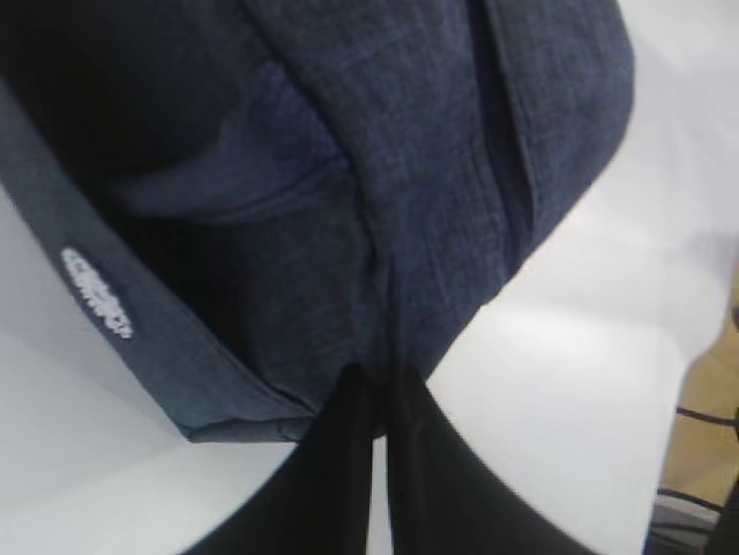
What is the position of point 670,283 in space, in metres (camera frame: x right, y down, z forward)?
(0.214, 0.018, 0.407)

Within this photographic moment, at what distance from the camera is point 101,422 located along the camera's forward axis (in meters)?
0.229

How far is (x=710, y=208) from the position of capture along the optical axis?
455 mm

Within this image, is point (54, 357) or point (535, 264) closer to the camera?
point (54, 357)

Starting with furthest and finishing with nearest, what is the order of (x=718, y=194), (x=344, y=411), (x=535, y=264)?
(x=718, y=194) → (x=535, y=264) → (x=344, y=411)

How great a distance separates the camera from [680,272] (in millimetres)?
416

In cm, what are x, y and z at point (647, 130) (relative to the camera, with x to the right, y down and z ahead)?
(21.6, -10.0, 44.6)

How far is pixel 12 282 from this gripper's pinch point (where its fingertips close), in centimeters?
18.3

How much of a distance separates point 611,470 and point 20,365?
31.0 centimetres

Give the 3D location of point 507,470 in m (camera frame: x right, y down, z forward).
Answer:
(0.073, 0.112, 0.304)

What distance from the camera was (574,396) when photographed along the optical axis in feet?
1.110

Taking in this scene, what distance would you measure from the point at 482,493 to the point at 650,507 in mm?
331

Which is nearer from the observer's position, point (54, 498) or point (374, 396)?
point (374, 396)

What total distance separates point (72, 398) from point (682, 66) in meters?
0.522

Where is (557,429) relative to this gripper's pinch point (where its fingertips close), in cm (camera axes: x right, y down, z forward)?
(10.5, 6.6, 20.6)

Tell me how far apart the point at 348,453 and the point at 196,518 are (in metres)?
0.181

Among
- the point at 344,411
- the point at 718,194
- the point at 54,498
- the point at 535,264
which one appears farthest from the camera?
the point at 718,194

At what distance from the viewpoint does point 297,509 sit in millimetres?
70

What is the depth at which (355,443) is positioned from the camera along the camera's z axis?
0.088 meters

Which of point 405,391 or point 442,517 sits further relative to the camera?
point 405,391

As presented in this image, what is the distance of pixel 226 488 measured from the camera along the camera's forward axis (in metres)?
0.242

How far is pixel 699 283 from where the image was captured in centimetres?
42.1

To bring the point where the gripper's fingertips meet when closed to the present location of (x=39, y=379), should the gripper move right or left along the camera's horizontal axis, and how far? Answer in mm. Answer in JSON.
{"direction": "left", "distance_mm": 131}

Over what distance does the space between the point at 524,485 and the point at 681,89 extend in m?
0.367

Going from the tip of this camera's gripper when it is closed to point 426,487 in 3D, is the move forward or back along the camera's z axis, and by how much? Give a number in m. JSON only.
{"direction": "back", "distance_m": 0.045}

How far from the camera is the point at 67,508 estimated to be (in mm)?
217

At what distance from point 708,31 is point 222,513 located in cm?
57.5
